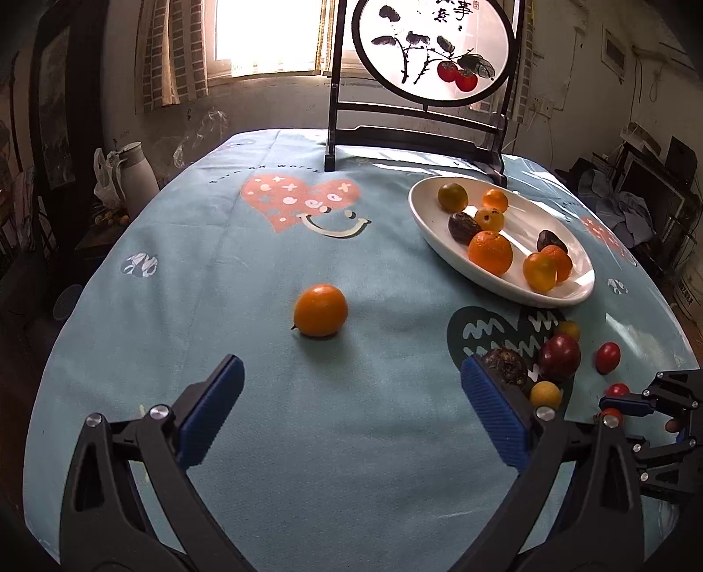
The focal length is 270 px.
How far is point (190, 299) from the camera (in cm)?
19.3
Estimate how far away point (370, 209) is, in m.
0.322
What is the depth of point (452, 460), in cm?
12.9
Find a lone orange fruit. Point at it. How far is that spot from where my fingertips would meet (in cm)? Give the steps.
Where the fingertips would meet: at (351, 349), depth ≈ 13.1 cm
Lone orange fruit: at (321, 310), depth ≈ 17.9 cm
Forward = object depth - fingertip depth = 17.9 - 13.1 = 4.8 cm
Right of the fingertips ≈ -2.0 cm
Down from the fingertips ≈ -1.4 cm
Straight-line distance = √(forward² + right² + down²) = √(4.8² + (-2.0)² + (-1.4)²) = 5.4 cm
